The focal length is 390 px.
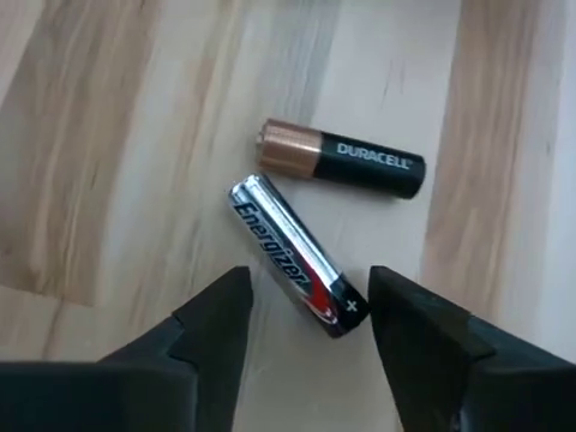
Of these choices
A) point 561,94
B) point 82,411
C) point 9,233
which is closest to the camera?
point 82,411

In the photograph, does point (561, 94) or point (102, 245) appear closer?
point (102, 245)

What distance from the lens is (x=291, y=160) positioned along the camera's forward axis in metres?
0.112

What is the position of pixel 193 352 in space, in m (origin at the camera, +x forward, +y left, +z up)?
(0.061, 0.015, -0.022)

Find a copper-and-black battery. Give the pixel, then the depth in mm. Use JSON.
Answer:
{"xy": [343, 159], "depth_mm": 111}

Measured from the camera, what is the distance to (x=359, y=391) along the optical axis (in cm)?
11.1

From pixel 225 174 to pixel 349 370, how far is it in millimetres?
67

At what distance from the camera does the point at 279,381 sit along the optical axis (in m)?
0.106

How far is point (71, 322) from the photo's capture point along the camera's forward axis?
9.8cm

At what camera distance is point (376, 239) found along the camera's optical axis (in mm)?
120

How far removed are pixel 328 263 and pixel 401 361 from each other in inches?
1.24

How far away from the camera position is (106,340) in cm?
9.9

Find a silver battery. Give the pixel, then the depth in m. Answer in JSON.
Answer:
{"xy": [298, 255], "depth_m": 0.103}

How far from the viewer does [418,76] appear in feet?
0.441

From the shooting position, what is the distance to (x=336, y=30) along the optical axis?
0.131 meters

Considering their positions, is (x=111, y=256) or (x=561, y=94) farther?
(x=561, y=94)

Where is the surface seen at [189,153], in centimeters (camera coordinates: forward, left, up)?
(11.3, 2.9, 1.9)

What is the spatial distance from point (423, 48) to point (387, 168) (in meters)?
0.054

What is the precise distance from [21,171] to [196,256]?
0.053 meters
